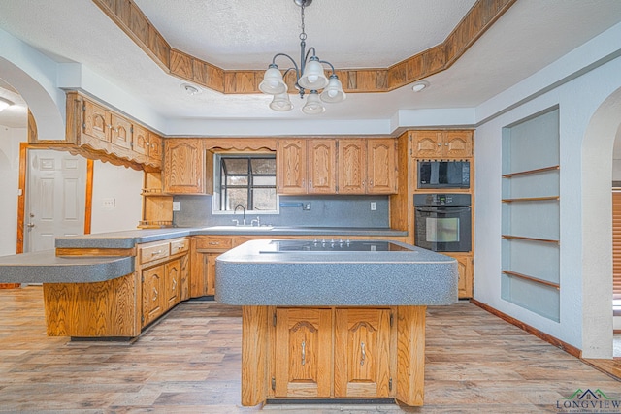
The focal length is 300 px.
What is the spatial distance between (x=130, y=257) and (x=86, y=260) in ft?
0.95

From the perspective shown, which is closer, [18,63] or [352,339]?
[352,339]

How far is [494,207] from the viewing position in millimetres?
3250

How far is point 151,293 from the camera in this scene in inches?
108

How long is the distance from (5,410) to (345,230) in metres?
3.00

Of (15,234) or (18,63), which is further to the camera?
(15,234)

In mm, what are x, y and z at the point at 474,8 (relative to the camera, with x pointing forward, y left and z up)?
(1954, -1085, 1312)

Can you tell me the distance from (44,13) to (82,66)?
682 millimetres

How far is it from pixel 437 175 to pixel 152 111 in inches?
136

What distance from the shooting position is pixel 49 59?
2.34m

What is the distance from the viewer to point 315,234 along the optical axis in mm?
3453

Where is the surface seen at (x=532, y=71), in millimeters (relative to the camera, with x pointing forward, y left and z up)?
(2527, -1891, 1159)

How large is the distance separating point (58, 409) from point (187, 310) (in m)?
1.63

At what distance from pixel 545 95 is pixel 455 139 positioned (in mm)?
1056

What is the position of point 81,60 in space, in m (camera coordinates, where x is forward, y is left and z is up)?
(2.35, 1.81, 1.16)

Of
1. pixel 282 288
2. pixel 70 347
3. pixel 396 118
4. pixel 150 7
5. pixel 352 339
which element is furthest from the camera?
pixel 396 118

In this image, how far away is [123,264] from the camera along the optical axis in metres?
2.30

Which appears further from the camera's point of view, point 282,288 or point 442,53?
point 442,53

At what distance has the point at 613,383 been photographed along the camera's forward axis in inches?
75.0

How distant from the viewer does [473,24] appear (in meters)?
1.99

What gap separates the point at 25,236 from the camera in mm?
4211

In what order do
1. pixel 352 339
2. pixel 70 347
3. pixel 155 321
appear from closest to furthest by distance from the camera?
pixel 352 339, pixel 70 347, pixel 155 321

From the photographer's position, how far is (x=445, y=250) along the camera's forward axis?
3.51 metres
